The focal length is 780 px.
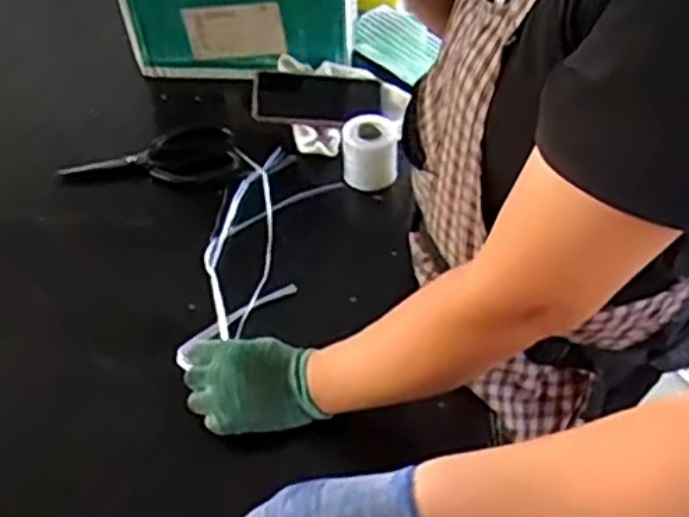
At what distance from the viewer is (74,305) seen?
793 millimetres

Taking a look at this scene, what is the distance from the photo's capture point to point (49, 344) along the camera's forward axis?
2.493 feet

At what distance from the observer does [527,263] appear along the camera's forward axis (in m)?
0.49

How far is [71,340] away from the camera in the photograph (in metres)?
0.76

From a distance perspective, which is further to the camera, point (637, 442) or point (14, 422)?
point (14, 422)

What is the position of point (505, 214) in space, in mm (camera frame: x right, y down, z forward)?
(101, -28, 487)

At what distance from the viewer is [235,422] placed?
658 mm

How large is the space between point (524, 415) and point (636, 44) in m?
0.38

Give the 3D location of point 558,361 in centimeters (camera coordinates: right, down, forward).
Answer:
(19.3, 9.3, 69.8)

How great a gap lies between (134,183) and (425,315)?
0.47 metres

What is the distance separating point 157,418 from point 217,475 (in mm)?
78

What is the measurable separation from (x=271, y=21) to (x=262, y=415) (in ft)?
1.59

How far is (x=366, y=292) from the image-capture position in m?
0.77

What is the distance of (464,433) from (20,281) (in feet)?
1.56

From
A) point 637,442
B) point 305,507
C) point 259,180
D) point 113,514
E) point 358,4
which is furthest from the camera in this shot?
point 358,4

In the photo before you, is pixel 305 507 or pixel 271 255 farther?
pixel 271 255

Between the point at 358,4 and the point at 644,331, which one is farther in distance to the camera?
the point at 358,4

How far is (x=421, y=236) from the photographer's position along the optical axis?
0.74 meters

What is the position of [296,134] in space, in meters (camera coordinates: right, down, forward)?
(-0.056, -0.145, 0.906)

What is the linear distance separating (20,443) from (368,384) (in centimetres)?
31.8

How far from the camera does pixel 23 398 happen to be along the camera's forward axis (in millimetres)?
717

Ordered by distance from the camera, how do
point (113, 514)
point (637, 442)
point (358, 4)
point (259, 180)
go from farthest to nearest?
point (358, 4) → point (259, 180) → point (113, 514) → point (637, 442)

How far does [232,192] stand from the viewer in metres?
0.86
